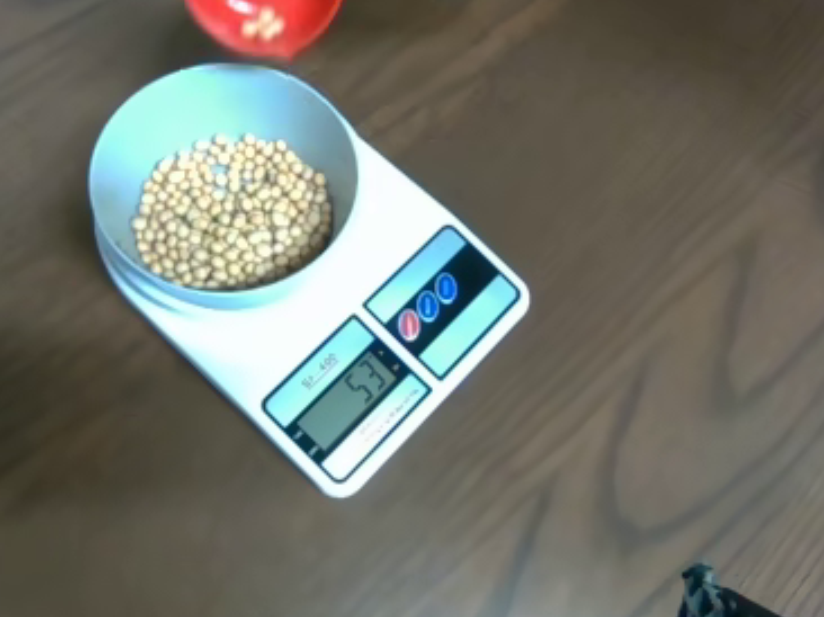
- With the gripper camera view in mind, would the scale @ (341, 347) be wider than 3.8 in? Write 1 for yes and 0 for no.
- 1
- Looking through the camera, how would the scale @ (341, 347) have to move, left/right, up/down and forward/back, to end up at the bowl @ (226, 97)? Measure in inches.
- Left: 2.2 in, up: 4.9 in, back: 0.2 in.
